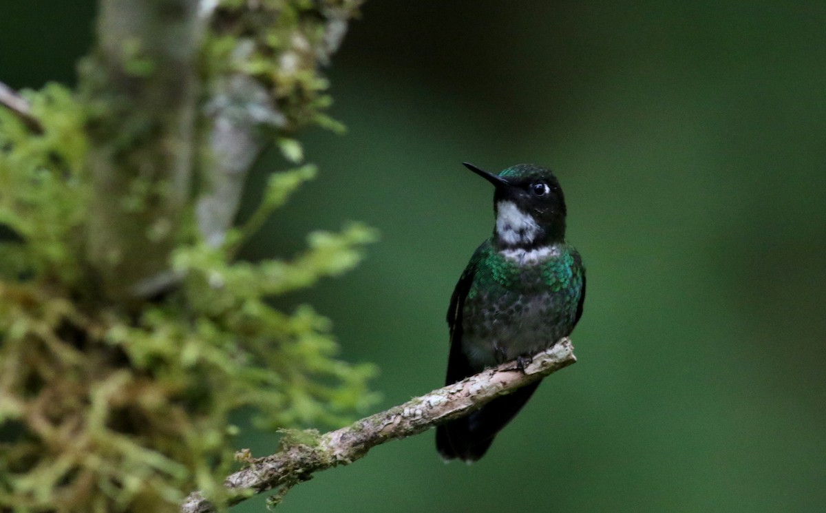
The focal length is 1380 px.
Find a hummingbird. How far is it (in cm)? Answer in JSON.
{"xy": [511, 298], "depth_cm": 39.3}
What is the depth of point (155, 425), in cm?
24.3
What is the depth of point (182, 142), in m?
0.24
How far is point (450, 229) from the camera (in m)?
0.48
